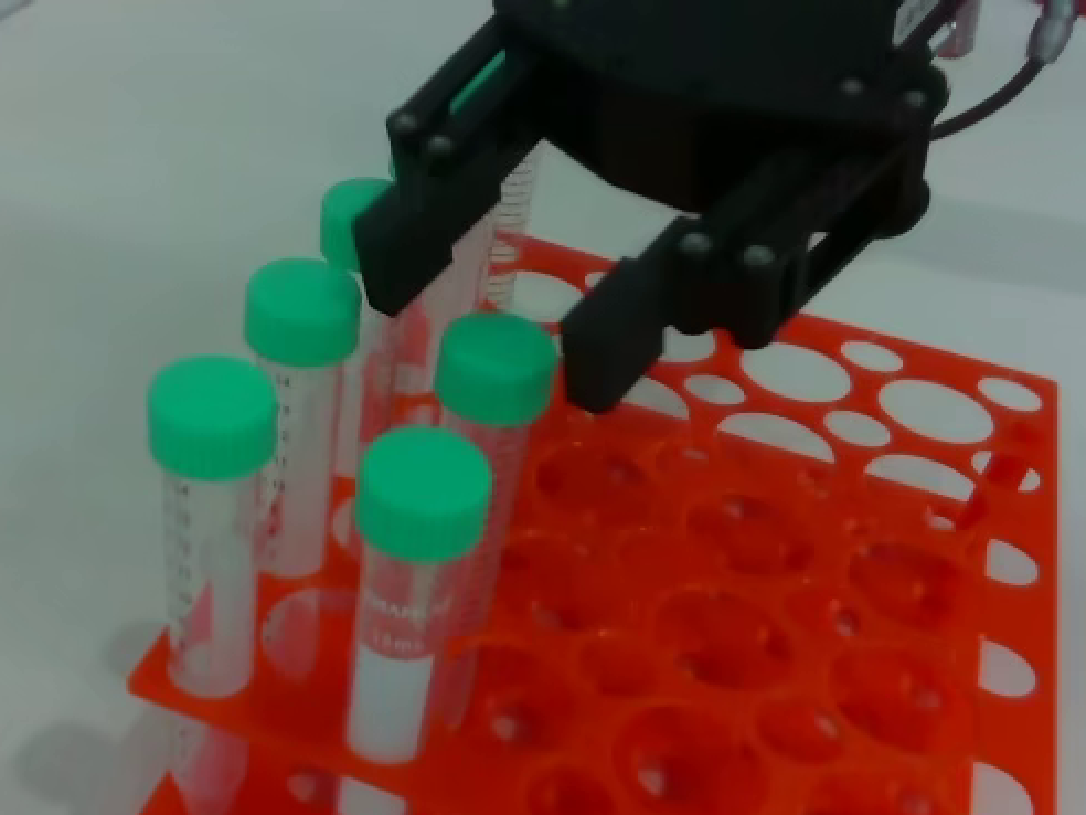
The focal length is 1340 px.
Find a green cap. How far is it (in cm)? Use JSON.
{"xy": [422, 484], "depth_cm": 20.4}
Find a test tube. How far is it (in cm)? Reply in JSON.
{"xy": [210, 407], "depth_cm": 21.2}
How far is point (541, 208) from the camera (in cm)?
52.5
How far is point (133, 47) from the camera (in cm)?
58.9
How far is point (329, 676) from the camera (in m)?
0.257
